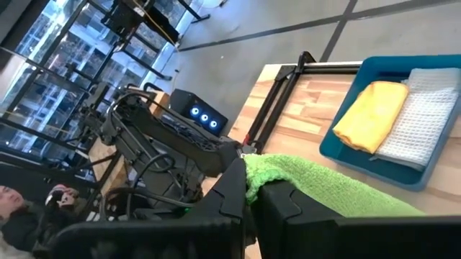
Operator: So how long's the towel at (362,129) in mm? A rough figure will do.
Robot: That's around 158 millimetres.
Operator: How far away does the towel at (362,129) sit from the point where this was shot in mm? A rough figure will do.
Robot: Around 482 millimetres.
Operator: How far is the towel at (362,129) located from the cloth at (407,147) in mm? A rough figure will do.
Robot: About 84 millimetres, straight-line.
